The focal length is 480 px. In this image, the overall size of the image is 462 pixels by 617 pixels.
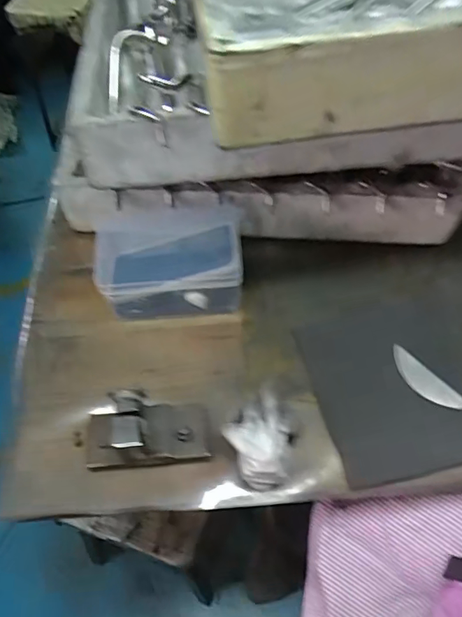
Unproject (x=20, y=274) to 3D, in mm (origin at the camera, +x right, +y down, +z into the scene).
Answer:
(-886, -134, 2043)

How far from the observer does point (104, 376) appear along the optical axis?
591mm

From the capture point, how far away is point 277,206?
25.80 inches

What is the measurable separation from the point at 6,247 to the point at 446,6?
1.920m

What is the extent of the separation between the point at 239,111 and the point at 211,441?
32.2 centimetres

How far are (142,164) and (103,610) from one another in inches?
42.73

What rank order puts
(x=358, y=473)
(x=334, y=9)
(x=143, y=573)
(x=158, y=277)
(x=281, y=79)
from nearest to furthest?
1. (x=281, y=79)
2. (x=334, y=9)
3. (x=358, y=473)
4. (x=158, y=277)
5. (x=143, y=573)

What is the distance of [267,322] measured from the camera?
25.27 inches

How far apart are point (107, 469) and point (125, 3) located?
66.7cm

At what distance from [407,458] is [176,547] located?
0.507 meters

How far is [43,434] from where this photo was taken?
543mm

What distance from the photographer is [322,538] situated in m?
0.562

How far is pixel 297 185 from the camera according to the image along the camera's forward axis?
65.5 centimetres

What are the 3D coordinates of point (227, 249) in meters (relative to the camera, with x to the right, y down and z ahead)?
(-0.006, -0.080, 0.699)

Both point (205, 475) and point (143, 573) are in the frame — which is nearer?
point (205, 475)

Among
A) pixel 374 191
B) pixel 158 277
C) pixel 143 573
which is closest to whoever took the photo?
pixel 374 191

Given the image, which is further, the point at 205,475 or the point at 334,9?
the point at 205,475

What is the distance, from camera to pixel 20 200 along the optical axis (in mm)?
2173

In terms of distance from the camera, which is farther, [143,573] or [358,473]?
[143,573]

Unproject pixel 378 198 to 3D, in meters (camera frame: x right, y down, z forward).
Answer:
(0.186, -0.136, 0.637)

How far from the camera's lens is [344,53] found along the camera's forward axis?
38.4 cm

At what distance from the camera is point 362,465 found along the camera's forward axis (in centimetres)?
51.1

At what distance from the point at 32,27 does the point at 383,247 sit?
1.709 metres
